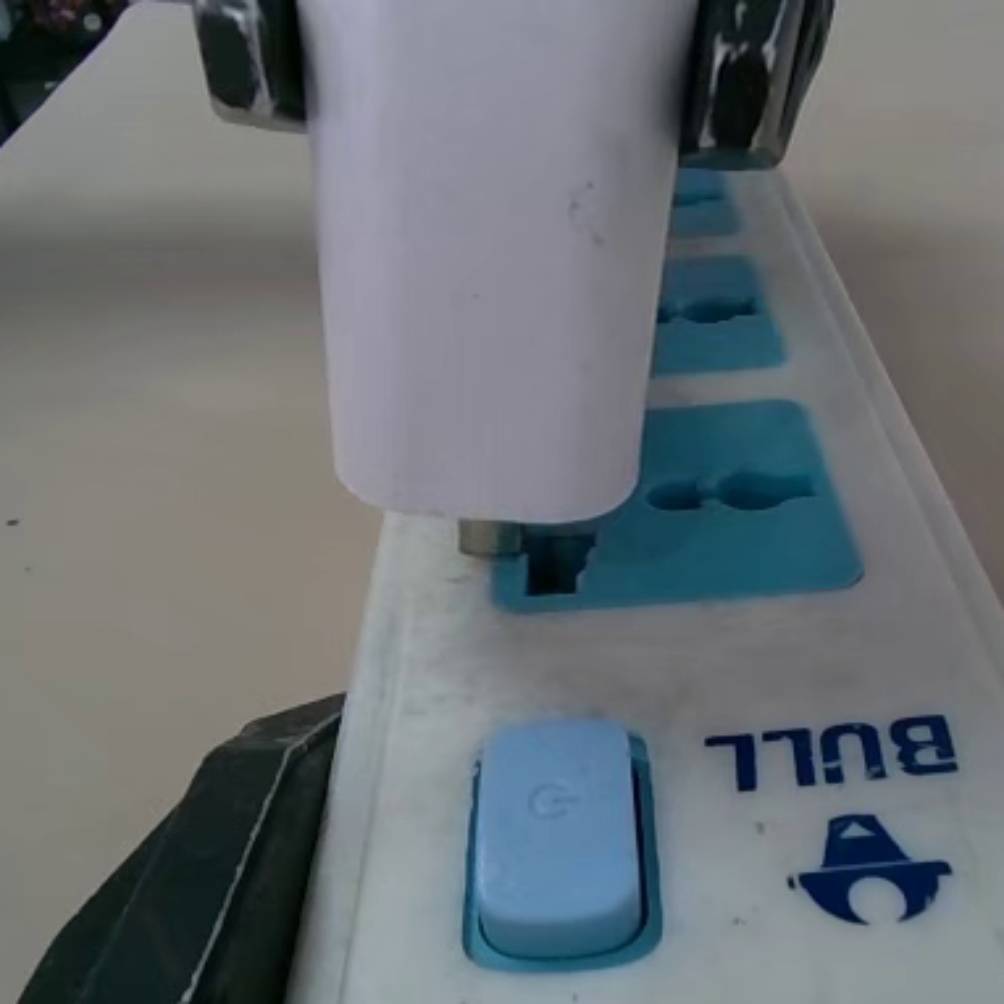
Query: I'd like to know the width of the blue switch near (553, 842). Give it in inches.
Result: 0.4 in
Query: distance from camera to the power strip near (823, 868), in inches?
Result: 2.7 in
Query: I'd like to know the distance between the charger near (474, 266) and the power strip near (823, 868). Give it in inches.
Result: 1.8 in
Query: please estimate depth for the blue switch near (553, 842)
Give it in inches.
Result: 2.7 in
